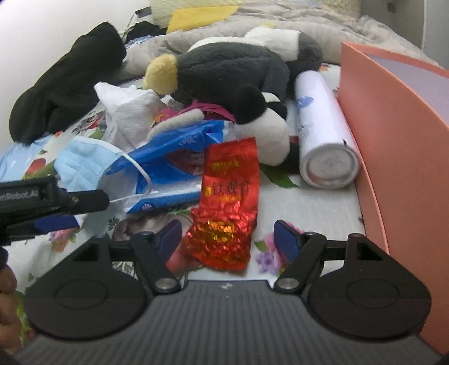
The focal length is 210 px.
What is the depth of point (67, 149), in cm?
25.3
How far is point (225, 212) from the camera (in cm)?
15.9
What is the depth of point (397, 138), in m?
0.107
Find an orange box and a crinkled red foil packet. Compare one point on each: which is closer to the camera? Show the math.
Orange box: at (393, 98), depth ≈ 10.6 cm
Crinkled red foil packet: at (219, 237), depth ≈ 14.9 cm
Compare the depths: 10.6 < 14.9
Closer: orange box
